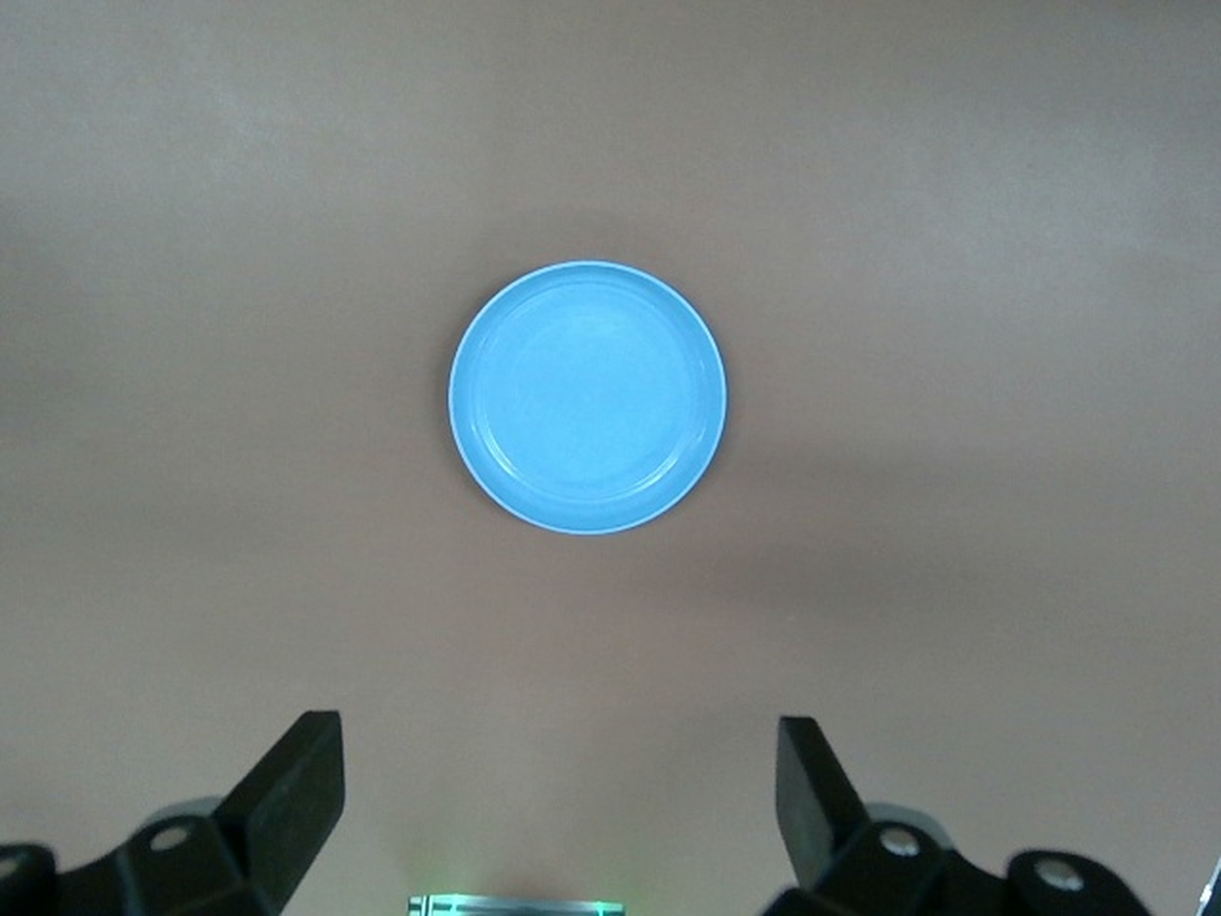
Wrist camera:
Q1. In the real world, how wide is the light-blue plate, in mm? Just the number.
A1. 198

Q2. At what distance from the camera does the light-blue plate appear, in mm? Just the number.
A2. 541

